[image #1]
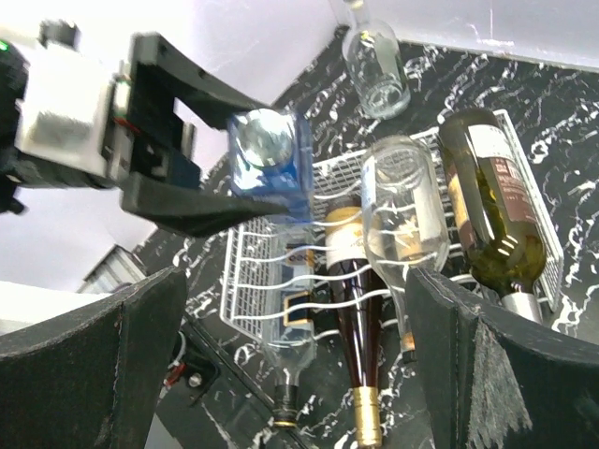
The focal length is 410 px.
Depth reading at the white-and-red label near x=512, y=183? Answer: roughly 38.9 centimetres
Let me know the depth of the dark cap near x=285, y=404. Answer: roughly 48.2 centimetres
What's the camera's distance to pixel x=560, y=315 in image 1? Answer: roughly 46.2 centimetres
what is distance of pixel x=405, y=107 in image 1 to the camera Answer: roughly 75.2 centimetres
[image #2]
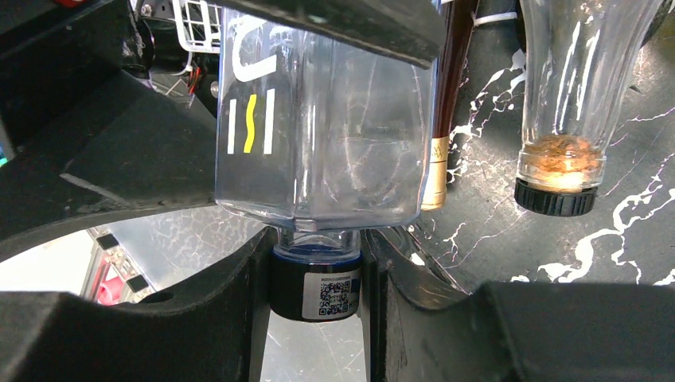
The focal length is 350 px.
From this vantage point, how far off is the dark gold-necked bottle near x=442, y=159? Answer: roughly 27.4 centimetres
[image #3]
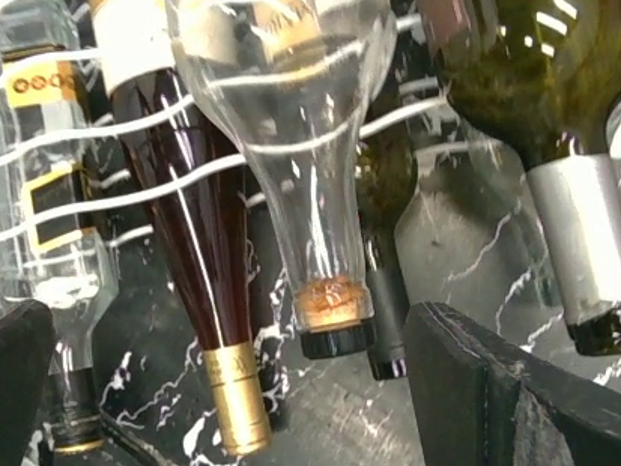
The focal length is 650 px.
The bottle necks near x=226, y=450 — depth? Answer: roughly 36.8 centimetres
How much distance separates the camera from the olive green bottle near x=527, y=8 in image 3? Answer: roughly 22.5 centimetres
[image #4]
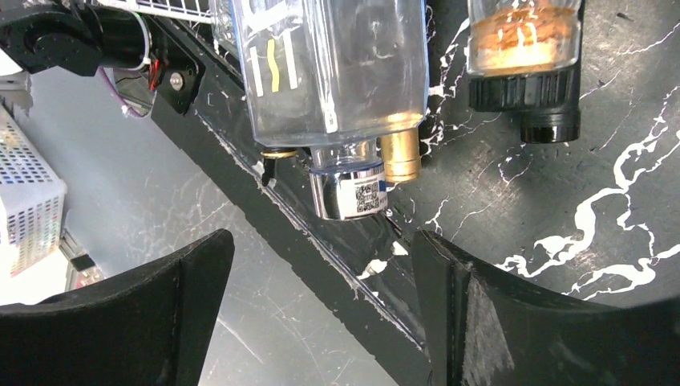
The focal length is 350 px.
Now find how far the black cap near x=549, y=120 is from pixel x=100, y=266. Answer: roughly 73.5 centimetres
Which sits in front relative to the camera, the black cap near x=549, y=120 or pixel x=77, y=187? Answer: the black cap near x=549, y=120
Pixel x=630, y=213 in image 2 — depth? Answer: roughly 25.2 centimetres
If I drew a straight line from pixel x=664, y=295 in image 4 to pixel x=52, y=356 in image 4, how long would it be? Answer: roughly 31.0 centimetres
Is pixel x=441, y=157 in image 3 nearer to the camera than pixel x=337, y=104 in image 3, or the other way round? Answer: pixel x=337, y=104 in image 3
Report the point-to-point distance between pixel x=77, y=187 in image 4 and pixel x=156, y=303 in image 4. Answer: roughly 66.9 centimetres
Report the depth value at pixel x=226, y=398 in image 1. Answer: roughly 58.9 centimetres
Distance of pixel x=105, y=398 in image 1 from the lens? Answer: roughly 9.3 centimetres
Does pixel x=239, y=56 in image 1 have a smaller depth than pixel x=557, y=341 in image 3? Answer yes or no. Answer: no
